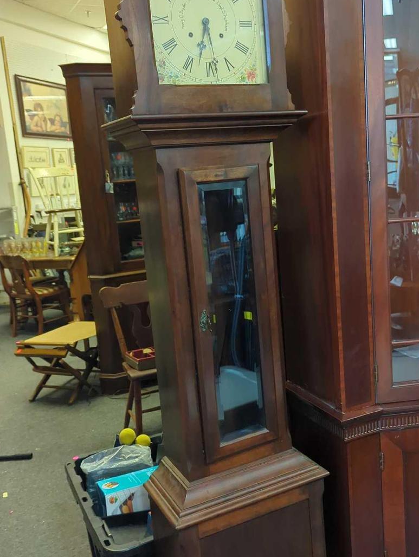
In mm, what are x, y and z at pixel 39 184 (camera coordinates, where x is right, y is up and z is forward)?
(-2048, 1149, 6907)

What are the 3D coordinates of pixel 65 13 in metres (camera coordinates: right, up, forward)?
(-1.80, 3.36, 7.13)

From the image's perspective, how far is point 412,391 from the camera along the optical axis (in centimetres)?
163

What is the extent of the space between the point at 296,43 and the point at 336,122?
280 millimetres

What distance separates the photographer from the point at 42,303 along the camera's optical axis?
5.65m

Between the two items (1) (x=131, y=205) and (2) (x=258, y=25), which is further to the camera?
(1) (x=131, y=205)

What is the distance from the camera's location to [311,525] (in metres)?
1.65

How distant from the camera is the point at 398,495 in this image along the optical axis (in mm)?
1695

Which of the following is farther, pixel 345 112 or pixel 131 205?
pixel 131 205

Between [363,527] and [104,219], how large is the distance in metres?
2.77

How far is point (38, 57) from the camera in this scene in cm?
706

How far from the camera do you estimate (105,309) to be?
3925 mm

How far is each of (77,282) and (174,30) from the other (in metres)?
3.76

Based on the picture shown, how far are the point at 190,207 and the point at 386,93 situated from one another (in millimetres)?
674

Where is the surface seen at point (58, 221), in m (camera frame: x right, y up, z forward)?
(-1.55, 0.59, 5.87)

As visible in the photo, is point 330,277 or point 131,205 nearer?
point 330,277

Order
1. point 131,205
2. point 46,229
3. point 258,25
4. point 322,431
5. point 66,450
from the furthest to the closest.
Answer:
point 46,229 → point 131,205 → point 66,450 → point 322,431 → point 258,25

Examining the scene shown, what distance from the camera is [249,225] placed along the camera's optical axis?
153 centimetres

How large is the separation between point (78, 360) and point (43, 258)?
114cm

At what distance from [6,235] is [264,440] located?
5695 mm

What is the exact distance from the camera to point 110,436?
3331 millimetres

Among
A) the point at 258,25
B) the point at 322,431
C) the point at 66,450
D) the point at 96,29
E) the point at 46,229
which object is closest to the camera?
the point at 258,25

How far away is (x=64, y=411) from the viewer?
12.5 feet
